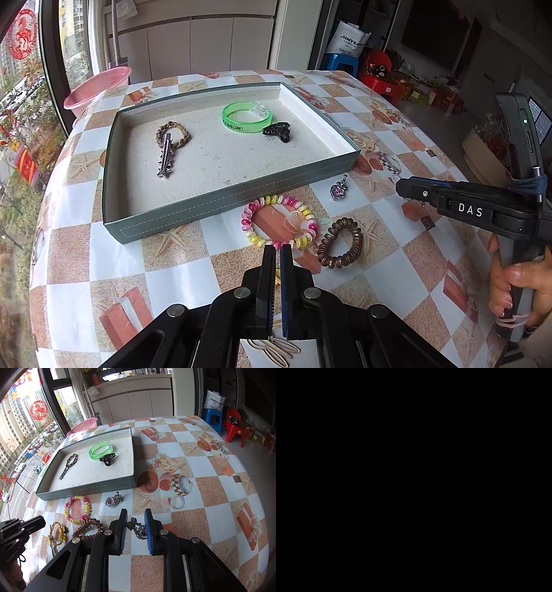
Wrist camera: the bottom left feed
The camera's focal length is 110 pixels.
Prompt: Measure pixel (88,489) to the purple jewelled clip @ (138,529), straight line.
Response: 0.13 meters

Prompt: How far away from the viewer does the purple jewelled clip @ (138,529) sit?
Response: 0.12 meters

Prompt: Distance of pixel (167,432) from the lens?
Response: 0.31 meters

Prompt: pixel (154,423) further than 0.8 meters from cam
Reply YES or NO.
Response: NO

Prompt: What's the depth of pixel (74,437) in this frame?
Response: 0.44 meters

